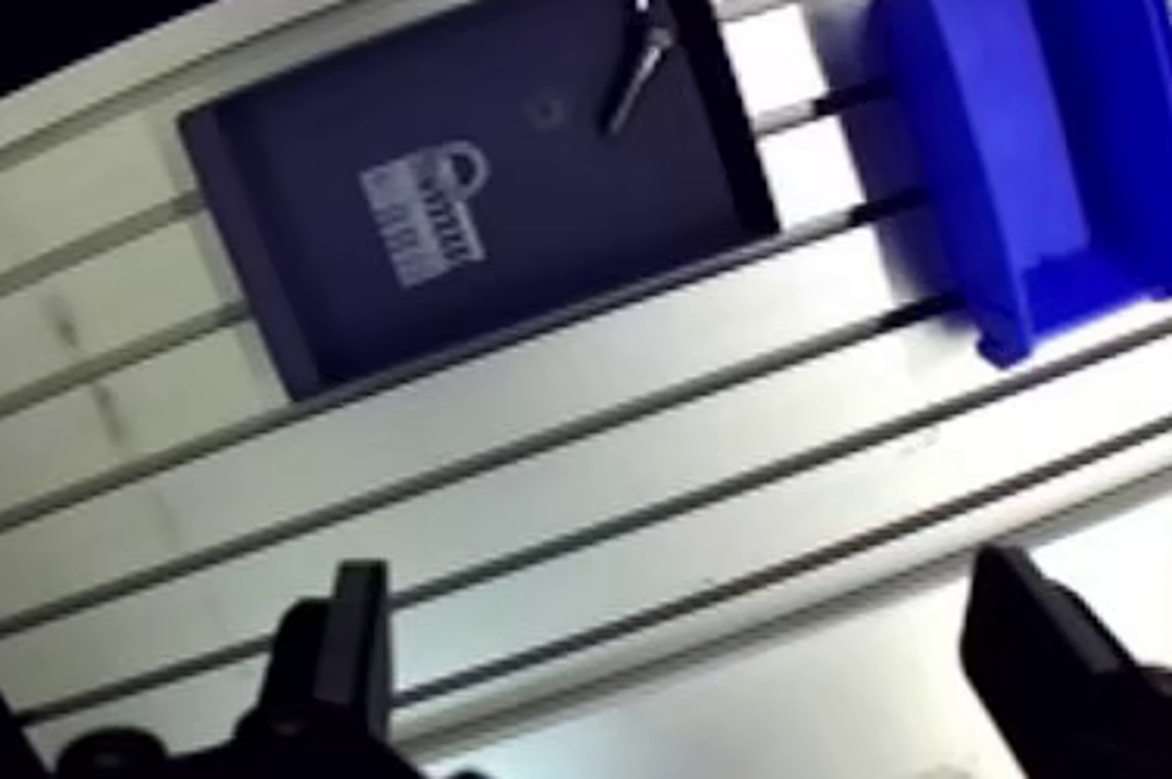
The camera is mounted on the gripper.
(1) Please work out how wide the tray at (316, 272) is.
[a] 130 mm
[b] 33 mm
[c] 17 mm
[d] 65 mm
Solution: [a]
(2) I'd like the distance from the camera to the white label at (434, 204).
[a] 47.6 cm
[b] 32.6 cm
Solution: [a]
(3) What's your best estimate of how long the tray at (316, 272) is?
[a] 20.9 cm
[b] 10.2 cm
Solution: [a]
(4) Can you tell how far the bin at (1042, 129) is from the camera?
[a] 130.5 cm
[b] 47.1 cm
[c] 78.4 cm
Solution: [b]
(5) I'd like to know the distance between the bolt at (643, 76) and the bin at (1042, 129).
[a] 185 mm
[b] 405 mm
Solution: [a]
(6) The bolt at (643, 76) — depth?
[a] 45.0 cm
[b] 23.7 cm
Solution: [a]
